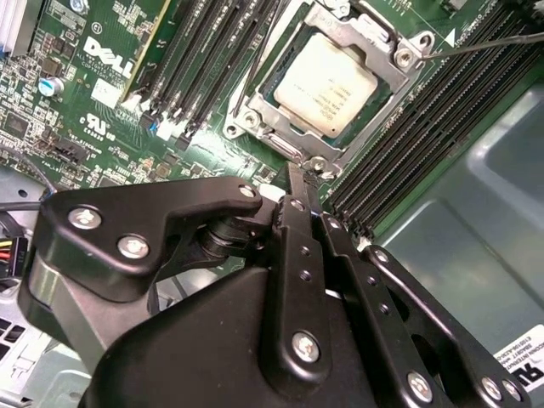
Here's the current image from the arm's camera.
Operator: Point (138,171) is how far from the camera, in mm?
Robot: 202 mm.
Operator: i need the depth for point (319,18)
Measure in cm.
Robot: 15.4 cm.
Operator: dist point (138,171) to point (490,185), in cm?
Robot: 19.5 cm.
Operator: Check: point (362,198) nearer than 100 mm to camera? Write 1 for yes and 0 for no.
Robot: 0
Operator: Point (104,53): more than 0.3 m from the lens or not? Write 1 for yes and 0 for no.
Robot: 0
